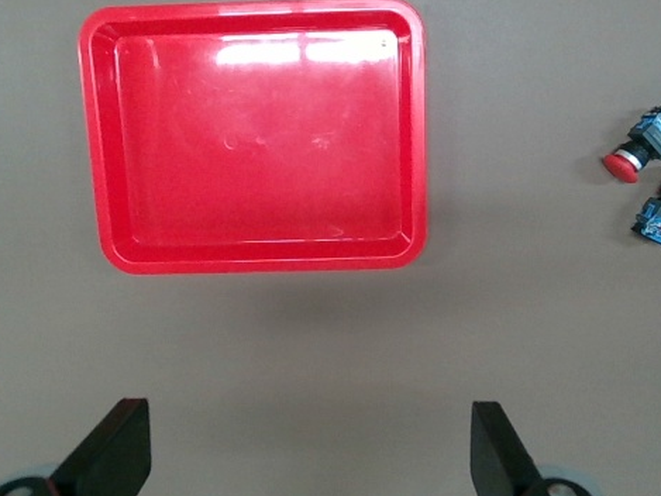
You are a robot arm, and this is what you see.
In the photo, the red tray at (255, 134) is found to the left of the gripper.
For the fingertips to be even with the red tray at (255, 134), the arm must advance 41cm.
